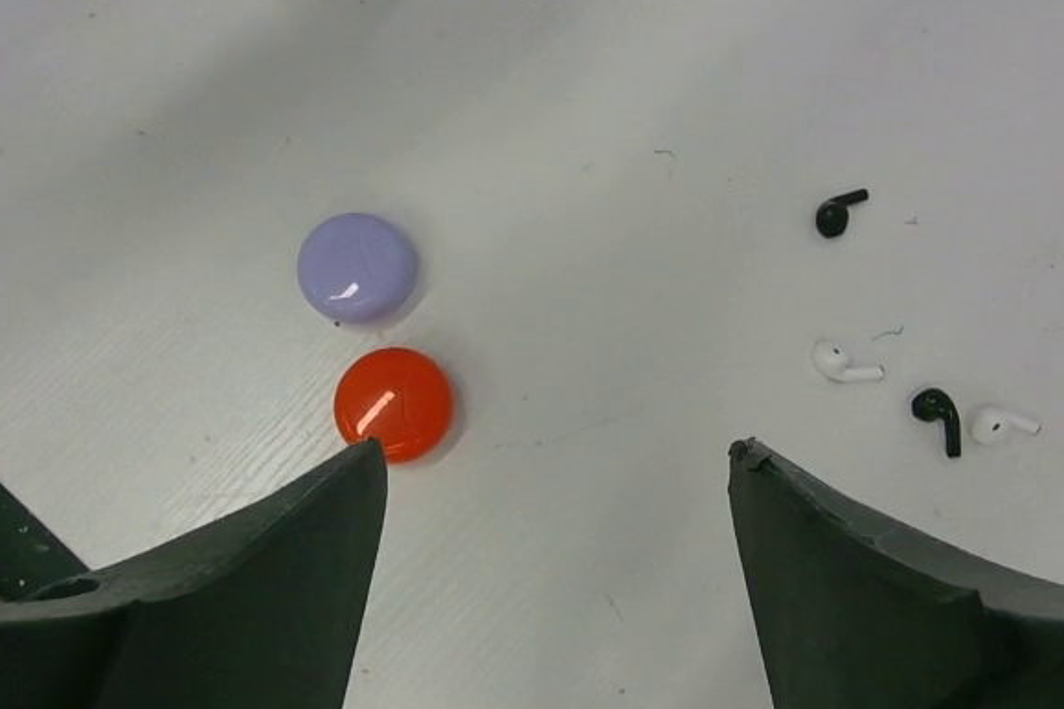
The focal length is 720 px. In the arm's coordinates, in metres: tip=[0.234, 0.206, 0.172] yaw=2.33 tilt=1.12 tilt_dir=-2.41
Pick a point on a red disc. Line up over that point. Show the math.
Red disc: at (396, 399)
Going straight down, the gripper lands at: (539, 500)
Gap right in the image ≈ -0.060 m
Gap up in the image ≈ 0.039 m
Image right, in the arm's axes = (cos(yaw), sin(yaw)) = (cos(2.33), sin(2.33)) = (-0.688, 0.725)
Image up, in the arm's axes = (-sin(yaw), cos(yaw)) = (-0.725, -0.688)
Move = gap right × image right + gap up × image up = -0.060 × (-0.688, 0.725) + 0.039 × (-0.725, -0.688) = (0.013, -0.070) m
New position = tip + move = (0.234, 0.206) + (0.013, -0.070) = (0.247, 0.136) m
Length of the move = √(0.013² + (-0.070)²) = 0.071 m
Lined up before moving (within 0.02 m)? 0.071 ≥ 0.02, so no
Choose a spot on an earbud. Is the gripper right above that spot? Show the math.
Earbud: at (833, 362)
Going straight down, the gripper lands at: (539, 500)
Gap right in the image ≈ 0.130 m
Gap up in the image ≈ 0.060 m
Image right, in the arm's axes = (cos(yaw), sin(yaw)) = (cos(2.33), sin(2.33)) = (-0.688, 0.725)
Image up, in the arm's axes = (-sin(yaw), cos(yaw)) = (-0.725, -0.688)
Move = gap right × image right + gap up × image up = 0.130 × (-0.688, 0.725) + 0.060 × (-0.725, -0.688) = (-0.133, 0.053) m
New position = tip + move = (0.234, 0.206) + (-0.133, 0.053) = (0.101, 0.259) m
Length of the move = √((-0.133)² + 0.053²) = 0.143 m
Lined up (within 0.02 m)? 0.143 ≥ 0.02, so no
